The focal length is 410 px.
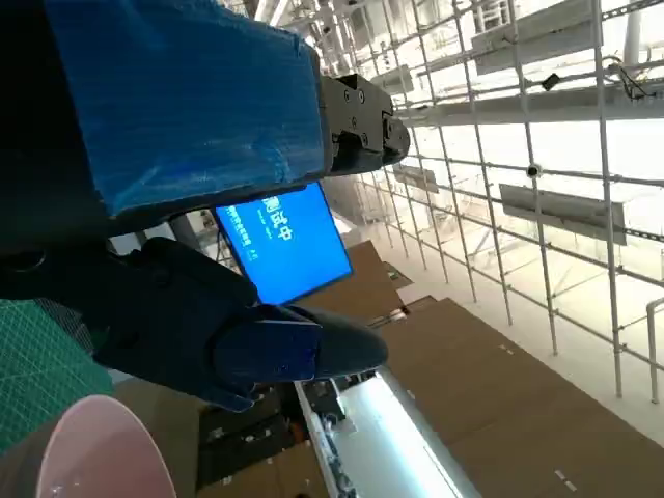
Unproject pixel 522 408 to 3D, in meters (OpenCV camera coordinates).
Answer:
(1.177, 0.962, 2.479)

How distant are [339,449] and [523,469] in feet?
4.070

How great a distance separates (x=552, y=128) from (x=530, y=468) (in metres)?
2.201

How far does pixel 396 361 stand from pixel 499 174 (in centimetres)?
185.8

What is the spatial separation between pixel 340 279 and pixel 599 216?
2.207 meters

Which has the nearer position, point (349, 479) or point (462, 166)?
point (349, 479)

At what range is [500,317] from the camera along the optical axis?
12.177ft

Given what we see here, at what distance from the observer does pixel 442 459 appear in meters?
2.442

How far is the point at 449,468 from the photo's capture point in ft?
7.791

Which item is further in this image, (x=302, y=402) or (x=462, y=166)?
(x=462, y=166)

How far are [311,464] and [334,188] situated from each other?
4.133 metres

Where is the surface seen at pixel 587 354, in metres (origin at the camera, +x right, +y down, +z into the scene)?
(1.902, 0.760, 2.982)

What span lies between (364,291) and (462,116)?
1.859 m

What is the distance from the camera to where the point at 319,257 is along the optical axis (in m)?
1.402

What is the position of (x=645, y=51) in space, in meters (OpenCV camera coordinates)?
(1.603, -1.019, 2.053)

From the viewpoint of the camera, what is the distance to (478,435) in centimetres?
240.0

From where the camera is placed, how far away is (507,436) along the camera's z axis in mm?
2334

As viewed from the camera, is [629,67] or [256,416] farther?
[256,416]

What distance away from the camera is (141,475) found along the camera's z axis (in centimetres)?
37.5

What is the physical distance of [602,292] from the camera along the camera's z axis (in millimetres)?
3009

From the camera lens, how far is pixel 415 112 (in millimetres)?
4262

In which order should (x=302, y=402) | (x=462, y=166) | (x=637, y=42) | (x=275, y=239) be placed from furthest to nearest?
(x=462, y=166) > (x=302, y=402) > (x=637, y=42) > (x=275, y=239)

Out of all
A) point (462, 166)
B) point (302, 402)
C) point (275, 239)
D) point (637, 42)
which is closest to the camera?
point (275, 239)
